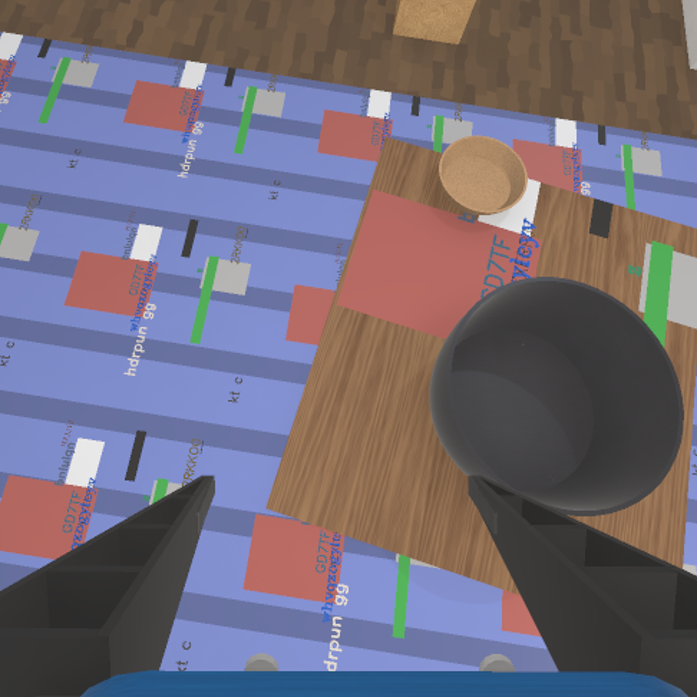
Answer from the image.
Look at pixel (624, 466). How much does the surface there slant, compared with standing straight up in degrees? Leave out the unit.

6

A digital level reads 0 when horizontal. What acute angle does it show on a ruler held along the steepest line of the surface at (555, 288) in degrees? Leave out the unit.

88

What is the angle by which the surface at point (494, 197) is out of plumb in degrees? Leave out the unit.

90

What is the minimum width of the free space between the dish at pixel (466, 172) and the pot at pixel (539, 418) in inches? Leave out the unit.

3.2

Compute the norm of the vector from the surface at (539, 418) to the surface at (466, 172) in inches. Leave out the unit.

7.8

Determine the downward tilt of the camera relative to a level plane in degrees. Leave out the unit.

74

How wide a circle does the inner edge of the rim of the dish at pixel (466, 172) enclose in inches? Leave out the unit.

2.6

